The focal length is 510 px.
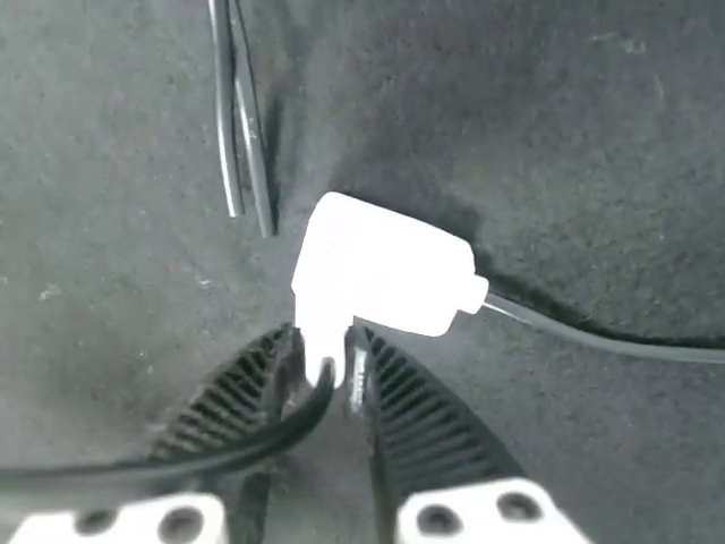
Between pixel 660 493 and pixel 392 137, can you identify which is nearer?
pixel 392 137

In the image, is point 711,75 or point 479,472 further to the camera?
point 711,75

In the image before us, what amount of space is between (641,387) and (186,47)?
175 mm

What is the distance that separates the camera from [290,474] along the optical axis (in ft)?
0.707

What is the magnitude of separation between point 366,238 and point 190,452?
7.6 cm

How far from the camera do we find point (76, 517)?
7.3cm

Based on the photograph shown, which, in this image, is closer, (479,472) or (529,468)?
(479,472)

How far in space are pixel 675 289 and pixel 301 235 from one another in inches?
4.46

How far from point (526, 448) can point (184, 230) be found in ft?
0.471

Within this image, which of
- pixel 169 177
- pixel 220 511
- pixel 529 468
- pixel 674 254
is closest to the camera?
pixel 220 511

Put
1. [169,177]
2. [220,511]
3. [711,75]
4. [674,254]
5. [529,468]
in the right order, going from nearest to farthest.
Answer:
[220,511] < [711,75] < [674,254] < [169,177] < [529,468]

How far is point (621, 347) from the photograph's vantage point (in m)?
0.161

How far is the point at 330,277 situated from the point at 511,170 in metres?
0.059

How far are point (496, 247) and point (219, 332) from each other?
0.342 feet

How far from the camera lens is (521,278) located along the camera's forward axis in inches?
6.25

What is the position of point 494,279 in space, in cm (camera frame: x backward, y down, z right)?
(-16.1, 0.5, 4.3)

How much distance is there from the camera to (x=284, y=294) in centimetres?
17.8

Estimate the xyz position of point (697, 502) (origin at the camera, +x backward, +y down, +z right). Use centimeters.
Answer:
(-18.4, 8.5, 12.2)

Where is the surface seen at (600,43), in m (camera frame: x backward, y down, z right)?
(-0.128, -0.055, 0.061)

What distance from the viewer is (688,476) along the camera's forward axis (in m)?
0.179

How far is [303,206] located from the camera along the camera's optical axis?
162 millimetres

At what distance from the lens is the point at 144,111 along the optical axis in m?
0.160

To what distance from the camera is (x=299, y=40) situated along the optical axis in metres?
0.142
